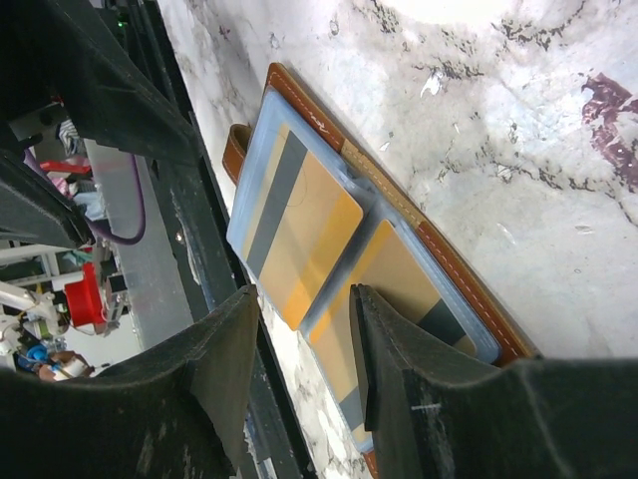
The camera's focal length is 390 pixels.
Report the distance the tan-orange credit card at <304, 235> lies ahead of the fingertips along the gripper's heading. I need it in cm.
2.7 cm ahead.
